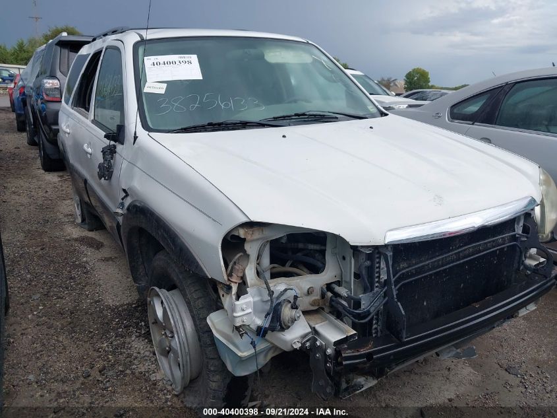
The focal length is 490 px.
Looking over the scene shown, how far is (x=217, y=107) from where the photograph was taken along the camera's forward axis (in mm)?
2963

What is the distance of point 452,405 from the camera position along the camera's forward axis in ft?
8.56

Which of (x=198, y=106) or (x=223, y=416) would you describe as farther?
(x=198, y=106)

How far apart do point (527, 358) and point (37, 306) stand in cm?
334

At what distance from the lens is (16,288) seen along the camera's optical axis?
3.78 metres

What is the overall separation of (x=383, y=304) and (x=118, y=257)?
3.07 metres

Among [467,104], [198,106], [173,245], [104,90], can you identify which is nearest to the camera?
[173,245]

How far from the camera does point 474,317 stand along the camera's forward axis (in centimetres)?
219

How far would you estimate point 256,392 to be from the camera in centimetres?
262

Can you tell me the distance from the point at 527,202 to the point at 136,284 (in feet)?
7.41

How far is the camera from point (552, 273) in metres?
2.54

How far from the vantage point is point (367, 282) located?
6.52 feet

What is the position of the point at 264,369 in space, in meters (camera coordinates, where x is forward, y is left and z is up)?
(2.22, 0.06, -0.73)

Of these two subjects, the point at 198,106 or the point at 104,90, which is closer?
the point at 198,106

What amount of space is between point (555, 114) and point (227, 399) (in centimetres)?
335

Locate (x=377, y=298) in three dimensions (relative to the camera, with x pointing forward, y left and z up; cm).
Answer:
(197, -40, -36)

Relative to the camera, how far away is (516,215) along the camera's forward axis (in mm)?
2314

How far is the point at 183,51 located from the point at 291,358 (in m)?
2.02

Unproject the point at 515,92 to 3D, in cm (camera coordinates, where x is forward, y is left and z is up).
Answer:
(420, -204, 101)

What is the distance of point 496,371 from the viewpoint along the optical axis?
114 inches

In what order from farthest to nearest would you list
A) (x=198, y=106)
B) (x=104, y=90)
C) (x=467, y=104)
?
(x=467, y=104)
(x=104, y=90)
(x=198, y=106)

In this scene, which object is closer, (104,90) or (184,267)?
(184,267)

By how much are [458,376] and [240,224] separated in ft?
5.80
